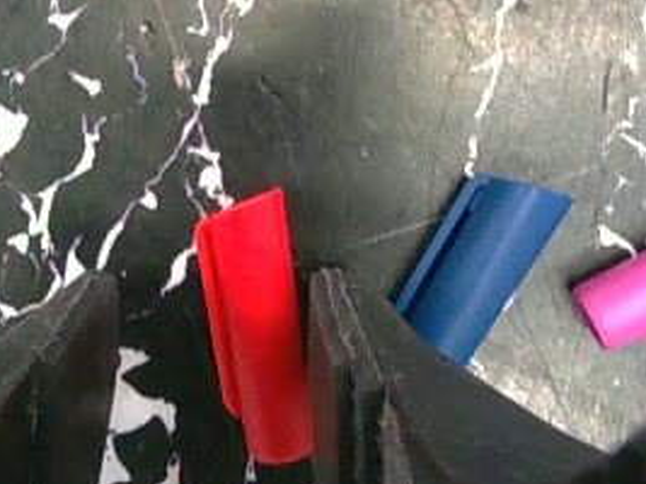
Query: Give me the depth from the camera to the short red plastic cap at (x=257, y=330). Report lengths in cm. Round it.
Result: Depth: 14 cm.
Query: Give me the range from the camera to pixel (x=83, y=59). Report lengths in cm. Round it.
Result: Roughly 15 cm from the viewpoint.
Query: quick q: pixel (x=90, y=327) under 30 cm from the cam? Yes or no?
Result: Yes
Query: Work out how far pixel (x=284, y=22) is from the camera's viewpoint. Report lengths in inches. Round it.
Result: Close to 6 in.
